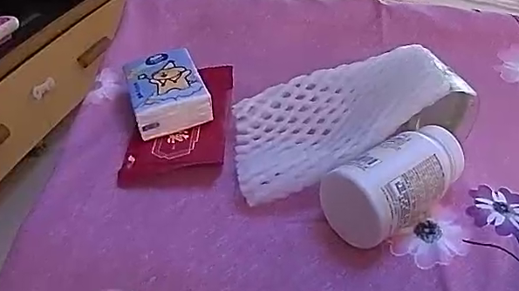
Suppose this photo were printed on window glass so it reads correctly from indoors. Seen from indoors, is the tissue pack to the left or right of the white bottle at (392, 184)? -> left
Horizontally speaking, is the white bottle at (392, 184) between the tissue pack and the left edge of the image? -> no
